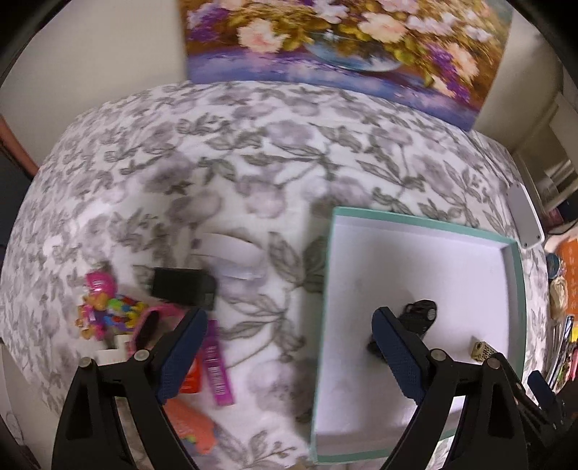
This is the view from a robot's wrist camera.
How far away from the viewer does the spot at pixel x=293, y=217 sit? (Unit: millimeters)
Around 225 millimetres.
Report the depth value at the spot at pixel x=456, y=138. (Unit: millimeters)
Estimated at 291 millimetres.
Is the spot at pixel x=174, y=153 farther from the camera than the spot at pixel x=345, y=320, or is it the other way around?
The spot at pixel x=174, y=153, by depth.
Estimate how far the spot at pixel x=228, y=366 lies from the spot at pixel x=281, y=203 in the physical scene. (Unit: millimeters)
~170 millimetres
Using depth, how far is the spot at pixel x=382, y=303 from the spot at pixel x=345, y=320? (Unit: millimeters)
Looks like 40 millimetres.
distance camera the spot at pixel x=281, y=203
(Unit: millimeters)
Its depth is about 231 millimetres.
